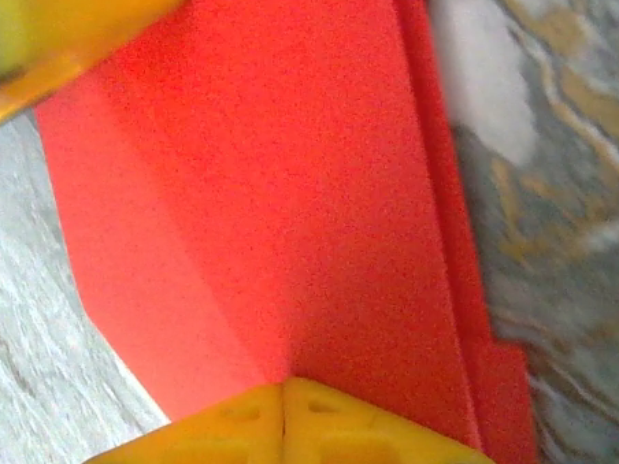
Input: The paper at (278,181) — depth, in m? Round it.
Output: Depth: 0.08 m.
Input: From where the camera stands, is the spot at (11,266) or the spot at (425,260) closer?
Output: The nearer one is the spot at (425,260).
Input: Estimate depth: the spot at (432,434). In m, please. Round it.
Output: Roughly 0.07 m from the viewpoint.
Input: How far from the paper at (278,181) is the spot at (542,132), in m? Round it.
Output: Somewhere around 0.04 m.
